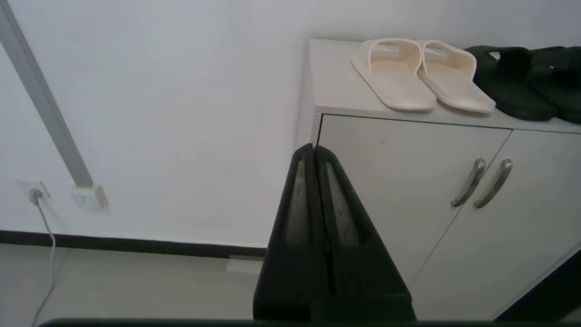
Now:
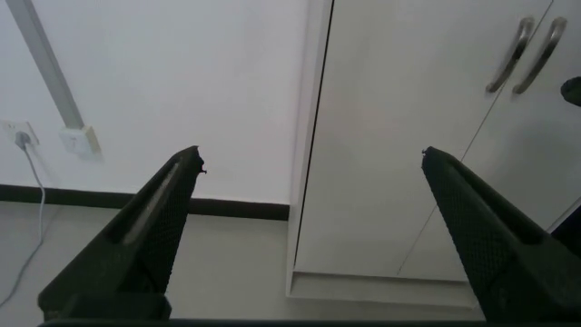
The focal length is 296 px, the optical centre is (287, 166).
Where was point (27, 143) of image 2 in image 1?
[40, 198]
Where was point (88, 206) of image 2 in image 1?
[95, 249]
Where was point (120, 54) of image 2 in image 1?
[127, 129]
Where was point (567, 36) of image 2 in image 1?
[515, 170]
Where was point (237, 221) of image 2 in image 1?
[235, 262]
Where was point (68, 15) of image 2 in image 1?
[80, 99]
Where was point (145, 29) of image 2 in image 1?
[151, 110]
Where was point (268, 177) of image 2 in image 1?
[263, 226]
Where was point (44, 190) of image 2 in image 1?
[53, 236]
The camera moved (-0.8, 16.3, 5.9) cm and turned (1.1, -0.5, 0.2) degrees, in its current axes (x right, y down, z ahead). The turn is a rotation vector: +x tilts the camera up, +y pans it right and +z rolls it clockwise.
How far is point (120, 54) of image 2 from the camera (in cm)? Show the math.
In image 1: (127, 129)
Lens distortion: small
With the camera's turn undone = (127, 129) rotated by (-1.1, 0.5, -0.2) degrees = (131, 135)
Disparity in y = 135 - 54 = 81 px
Pixels from centre = 135 - 166 = -31 px
Depth = (focal length * move down - pixels from centre * move ahead) / disparity = (296 * 16.3 - (-31) * 5.9) / 81 = (4824.8 - (-182.9)) / 81 = 5007.7 / 81 = 61.8 cm
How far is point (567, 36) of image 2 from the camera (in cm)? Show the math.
In image 1: (515, 170)
Lens distortion: too large to triangulate
Depth by eye: about 33.6 cm
